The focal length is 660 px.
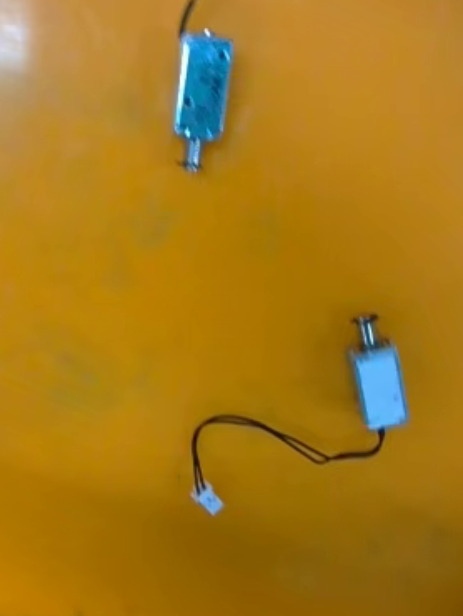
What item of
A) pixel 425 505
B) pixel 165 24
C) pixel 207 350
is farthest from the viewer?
pixel 425 505

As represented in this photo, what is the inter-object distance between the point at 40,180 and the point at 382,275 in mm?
87

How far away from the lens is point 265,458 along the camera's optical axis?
181 millimetres

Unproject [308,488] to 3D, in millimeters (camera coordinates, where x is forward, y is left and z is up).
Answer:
(185, -22, -51)

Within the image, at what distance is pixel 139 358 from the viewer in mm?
169

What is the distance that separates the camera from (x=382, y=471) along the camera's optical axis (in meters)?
0.186

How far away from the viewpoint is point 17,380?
6.55 inches

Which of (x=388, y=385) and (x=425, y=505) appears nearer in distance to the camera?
(x=388, y=385)

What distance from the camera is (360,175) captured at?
0.535 feet

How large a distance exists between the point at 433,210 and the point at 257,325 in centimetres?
5.1

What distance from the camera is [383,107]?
16.0cm

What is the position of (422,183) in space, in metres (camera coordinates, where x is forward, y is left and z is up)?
(0.166, -0.046, 0.030)

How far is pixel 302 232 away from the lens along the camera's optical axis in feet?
0.541

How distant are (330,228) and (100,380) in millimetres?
70

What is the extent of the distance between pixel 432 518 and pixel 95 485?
98 millimetres

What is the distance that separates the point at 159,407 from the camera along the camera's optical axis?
17.3cm

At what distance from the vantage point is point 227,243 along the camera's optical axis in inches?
6.44

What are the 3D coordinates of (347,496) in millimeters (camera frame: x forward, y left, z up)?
(187, -33, -54)

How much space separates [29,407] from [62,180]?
0.060 metres

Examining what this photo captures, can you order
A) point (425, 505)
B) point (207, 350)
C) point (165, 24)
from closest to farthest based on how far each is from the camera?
point (165, 24)
point (207, 350)
point (425, 505)

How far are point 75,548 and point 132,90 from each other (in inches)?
4.92

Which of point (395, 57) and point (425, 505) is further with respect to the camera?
point (425, 505)

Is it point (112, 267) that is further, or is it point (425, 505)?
point (425, 505)
